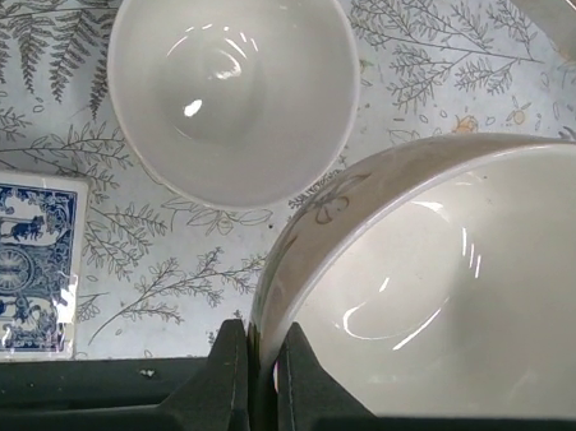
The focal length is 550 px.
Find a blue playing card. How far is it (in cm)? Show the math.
Location: (5, 237)
Opposite edges: (0, 356), (11, 174)
Size in the image = sqrt((11 - 0)**2 + (356 - 174)**2) = 182 px
Actual size ~ 8.7 cm
Depth = focal length * actual size / size in the image = 550 * 8.7 / 182 = 26.3 cm
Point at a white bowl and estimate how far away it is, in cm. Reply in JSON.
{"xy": [231, 41], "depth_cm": 29.0}
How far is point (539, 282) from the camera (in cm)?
17.0
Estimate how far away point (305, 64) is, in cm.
28.2
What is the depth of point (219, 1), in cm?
26.2
